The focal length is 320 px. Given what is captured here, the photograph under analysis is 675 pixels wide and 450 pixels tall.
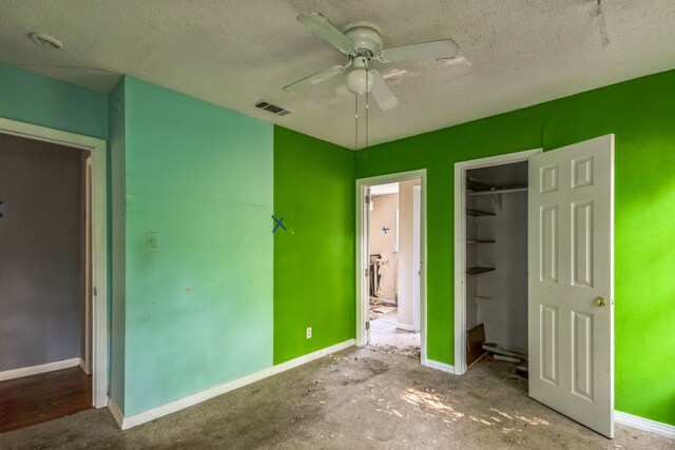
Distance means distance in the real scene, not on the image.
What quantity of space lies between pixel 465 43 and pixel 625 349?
8.01 feet

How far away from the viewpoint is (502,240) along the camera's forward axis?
154 inches

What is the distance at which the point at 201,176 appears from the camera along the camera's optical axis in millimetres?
2682

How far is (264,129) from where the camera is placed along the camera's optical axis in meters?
3.16

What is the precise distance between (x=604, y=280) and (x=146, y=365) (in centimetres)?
330

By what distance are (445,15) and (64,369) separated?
15.0 feet

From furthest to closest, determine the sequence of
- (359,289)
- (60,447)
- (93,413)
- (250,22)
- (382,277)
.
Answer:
(382,277) → (359,289) → (93,413) → (60,447) → (250,22)

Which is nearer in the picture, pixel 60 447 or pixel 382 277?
pixel 60 447

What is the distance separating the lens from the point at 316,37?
6.00 feet

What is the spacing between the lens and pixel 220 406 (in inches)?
102

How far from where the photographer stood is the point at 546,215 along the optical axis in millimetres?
2605

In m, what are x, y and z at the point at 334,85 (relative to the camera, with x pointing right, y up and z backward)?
(-0.02, 1.04, -2.39)

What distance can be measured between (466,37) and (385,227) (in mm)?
5371

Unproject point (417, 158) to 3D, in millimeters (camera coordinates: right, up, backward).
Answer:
(886, 739, -3553)

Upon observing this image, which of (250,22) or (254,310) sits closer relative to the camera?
(250,22)

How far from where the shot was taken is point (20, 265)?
3.22 m

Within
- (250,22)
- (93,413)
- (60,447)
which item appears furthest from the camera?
(93,413)

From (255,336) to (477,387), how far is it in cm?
210

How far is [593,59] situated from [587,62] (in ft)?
0.12

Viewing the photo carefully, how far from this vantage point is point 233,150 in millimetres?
2908

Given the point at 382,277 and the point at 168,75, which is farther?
the point at 382,277

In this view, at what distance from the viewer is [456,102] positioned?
107 inches

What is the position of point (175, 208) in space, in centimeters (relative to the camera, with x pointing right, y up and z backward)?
(-128, 13, -252)
